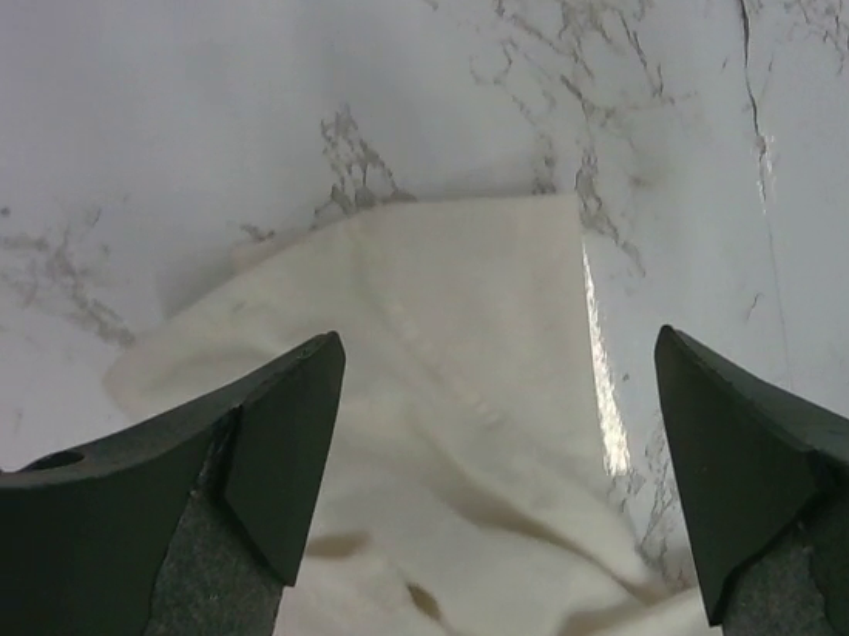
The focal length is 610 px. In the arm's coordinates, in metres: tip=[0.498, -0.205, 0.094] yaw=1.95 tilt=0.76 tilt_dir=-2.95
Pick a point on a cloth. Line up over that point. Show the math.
Cloth: at (465, 520)
Spot straight below the gripper: (462, 289)
Error right in the picture ~ 0.000 m
Error up in the picture ~ -0.096 m
Picture right, in the arm's axes = (cos(yaw), sin(yaw)) = (cos(1.95), sin(1.95)) = (-0.370, 0.929)
Picture up, in the arm's axes = (-sin(yaw), cos(yaw)) = (-0.929, -0.370)
Move = error right * picture right + error up * picture up = 0.000 * (-0.370, 0.929) + (-0.096) * (-0.929, -0.370) = (0.089, 0.036) m
Goal = tip + move = (0.498, -0.205) + (0.089, 0.036) = (0.587, -0.169) m
Distance to move = sqrt(0.089**2 + 0.036**2) = 0.096 m
Lined up before the move (within 0.02 m)? 0.096 >= 0.02, so no
